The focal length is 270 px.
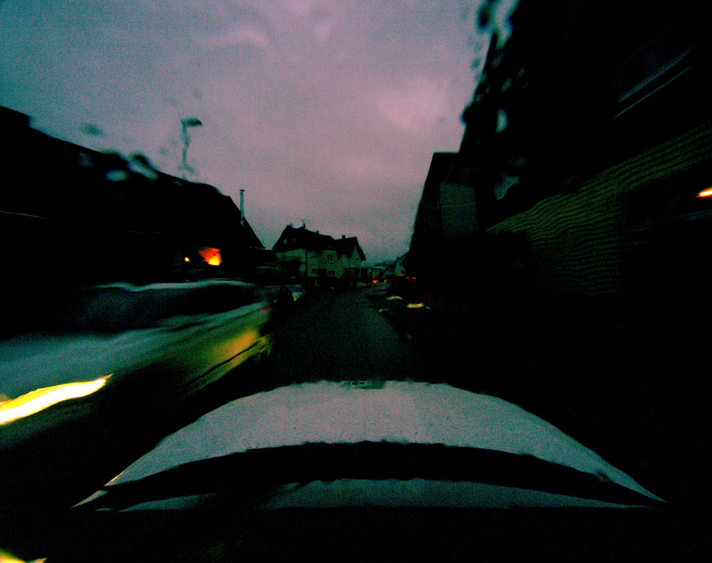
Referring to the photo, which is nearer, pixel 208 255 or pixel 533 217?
pixel 533 217

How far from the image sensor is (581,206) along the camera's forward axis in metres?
6.57

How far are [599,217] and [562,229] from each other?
1.06 m

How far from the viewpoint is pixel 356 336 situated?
760 cm

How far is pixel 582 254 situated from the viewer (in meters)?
6.59

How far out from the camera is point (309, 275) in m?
47.3

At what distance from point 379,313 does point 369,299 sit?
28.4 feet

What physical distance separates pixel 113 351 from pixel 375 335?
583 cm

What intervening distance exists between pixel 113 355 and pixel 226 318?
1261mm

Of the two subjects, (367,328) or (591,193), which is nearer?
(591,193)

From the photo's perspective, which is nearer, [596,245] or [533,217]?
[596,245]

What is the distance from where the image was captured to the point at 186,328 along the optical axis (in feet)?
10.3

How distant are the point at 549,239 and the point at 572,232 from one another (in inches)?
31.3

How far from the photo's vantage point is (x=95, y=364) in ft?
7.63

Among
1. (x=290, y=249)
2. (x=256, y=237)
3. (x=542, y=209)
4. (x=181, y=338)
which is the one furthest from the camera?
(x=290, y=249)

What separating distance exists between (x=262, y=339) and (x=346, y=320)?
242 inches

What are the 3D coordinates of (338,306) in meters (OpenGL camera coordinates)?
(-1.37, -1.66, -16.54)

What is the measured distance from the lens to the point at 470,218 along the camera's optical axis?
20.6m

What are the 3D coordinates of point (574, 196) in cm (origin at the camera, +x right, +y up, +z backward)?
(543, 209, -679)

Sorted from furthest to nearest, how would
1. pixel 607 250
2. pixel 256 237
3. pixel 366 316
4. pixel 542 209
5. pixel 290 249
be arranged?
pixel 290 249, pixel 256 237, pixel 366 316, pixel 542 209, pixel 607 250

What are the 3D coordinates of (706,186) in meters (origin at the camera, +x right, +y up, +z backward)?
(5.49, 1.46, -4.23)

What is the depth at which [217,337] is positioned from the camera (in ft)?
11.5

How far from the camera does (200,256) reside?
1998 cm
